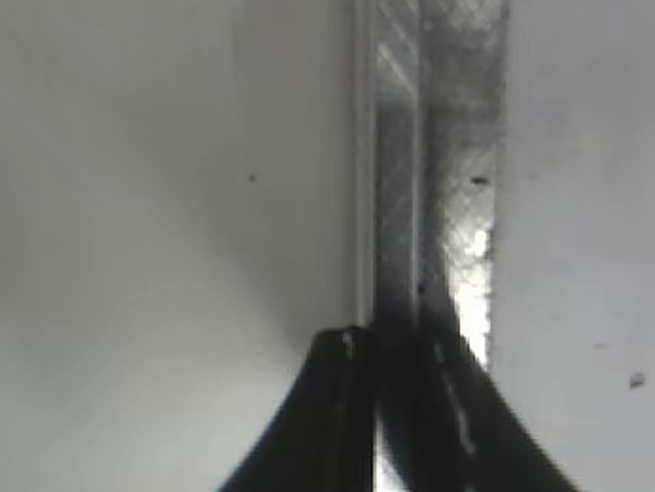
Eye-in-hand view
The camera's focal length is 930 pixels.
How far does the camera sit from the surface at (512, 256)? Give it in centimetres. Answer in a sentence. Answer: In camera coordinates, the surface at (512, 256) has a depth of 12 cm.
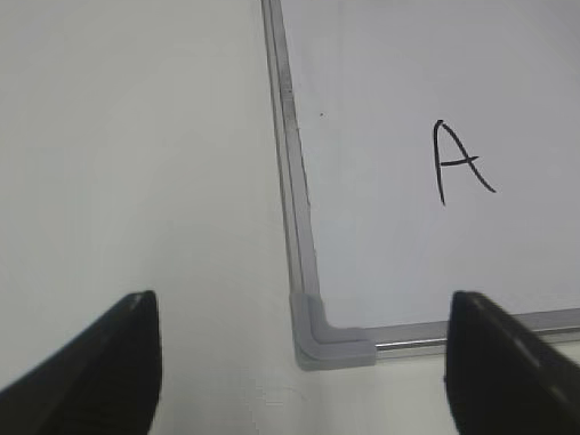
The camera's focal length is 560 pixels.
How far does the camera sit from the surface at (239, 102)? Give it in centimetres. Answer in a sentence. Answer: In camera coordinates, the surface at (239, 102) has a depth of 48 cm.
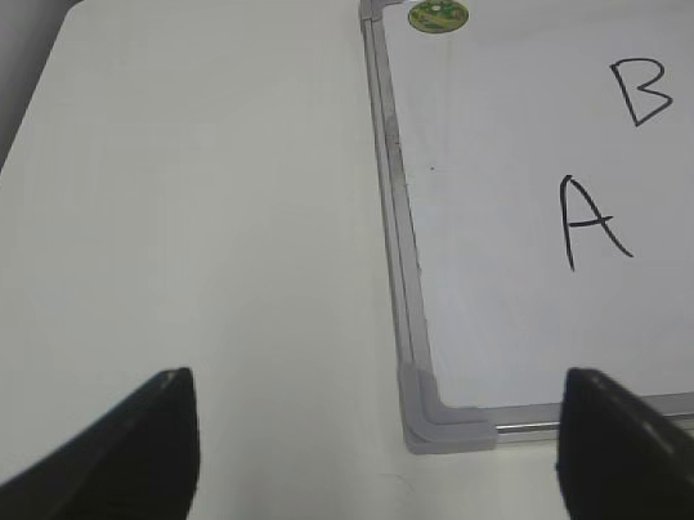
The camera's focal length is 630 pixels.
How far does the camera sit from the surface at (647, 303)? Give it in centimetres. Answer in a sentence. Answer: In camera coordinates, the surface at (647, 303) has a depth of 38 cm.
